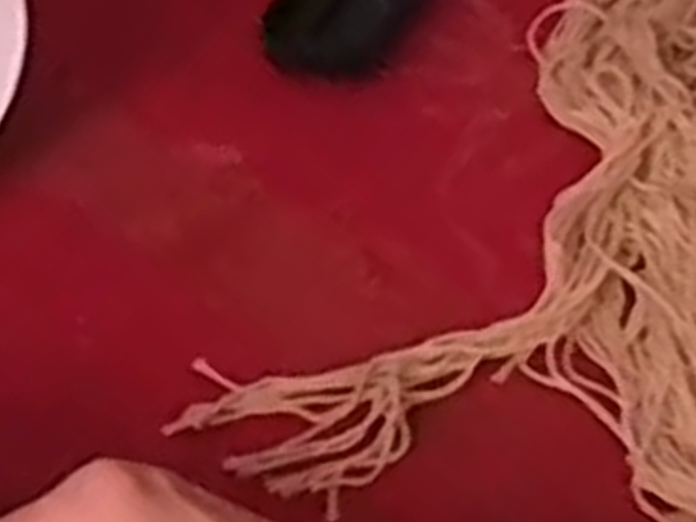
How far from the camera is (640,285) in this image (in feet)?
1.591

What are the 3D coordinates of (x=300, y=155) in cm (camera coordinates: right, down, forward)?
(-1.9, -4.4, 56.9)

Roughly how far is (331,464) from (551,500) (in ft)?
0.236

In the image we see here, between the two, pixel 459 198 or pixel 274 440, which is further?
pixel 459 198

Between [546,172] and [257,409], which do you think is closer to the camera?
[257,409]

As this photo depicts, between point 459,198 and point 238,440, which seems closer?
point 238,440

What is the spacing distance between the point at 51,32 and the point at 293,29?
109mm

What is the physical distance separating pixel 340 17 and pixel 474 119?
0.284 ft

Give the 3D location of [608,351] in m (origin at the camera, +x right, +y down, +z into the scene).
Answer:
(0.091, 0.032, 0.474)

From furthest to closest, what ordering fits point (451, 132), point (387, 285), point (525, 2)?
point (525, 2), point (451, 132), point (387, 285)

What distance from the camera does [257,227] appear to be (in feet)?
1.799

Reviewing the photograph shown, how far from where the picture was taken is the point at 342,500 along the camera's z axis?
1.439 ft

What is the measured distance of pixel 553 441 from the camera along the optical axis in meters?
0.450

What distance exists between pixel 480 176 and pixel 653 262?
0.324ft

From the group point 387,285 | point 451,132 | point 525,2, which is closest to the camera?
point 387,285

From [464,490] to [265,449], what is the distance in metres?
0.068

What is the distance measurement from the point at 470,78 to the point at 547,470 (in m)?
0.225

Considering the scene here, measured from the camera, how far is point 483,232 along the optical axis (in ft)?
1.764

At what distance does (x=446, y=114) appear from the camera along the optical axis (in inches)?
23.39

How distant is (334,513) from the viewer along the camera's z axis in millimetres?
437

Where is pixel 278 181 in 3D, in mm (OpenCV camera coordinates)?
(-28, -32, 561)

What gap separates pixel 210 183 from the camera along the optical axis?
1.828 ft

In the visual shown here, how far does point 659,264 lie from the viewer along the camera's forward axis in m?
0.486
